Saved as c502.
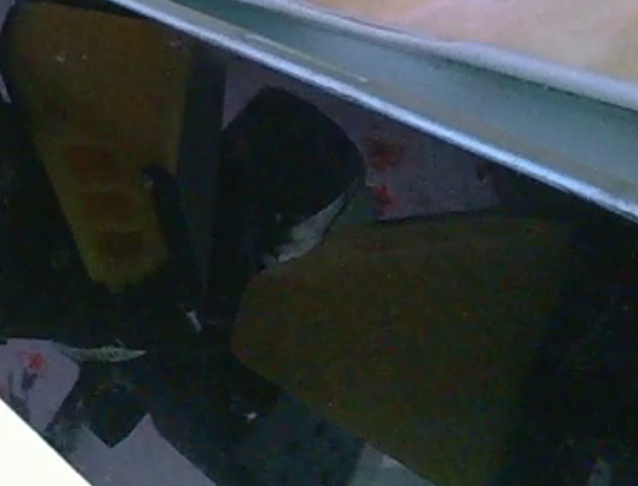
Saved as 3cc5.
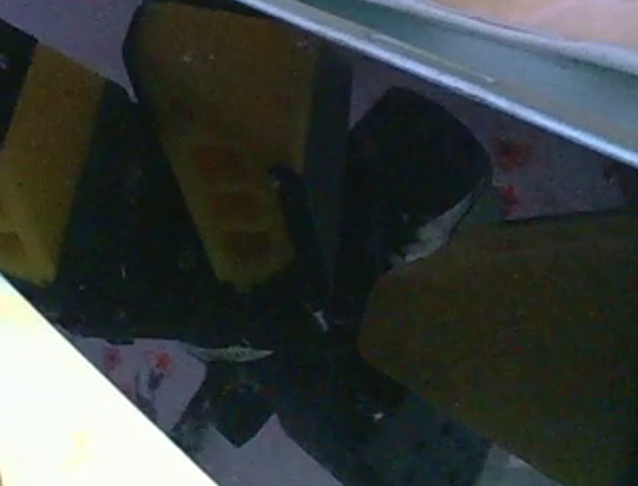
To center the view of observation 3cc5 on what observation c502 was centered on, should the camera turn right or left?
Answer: right
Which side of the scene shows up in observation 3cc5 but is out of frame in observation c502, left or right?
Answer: left
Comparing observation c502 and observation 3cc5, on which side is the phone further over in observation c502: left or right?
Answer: left
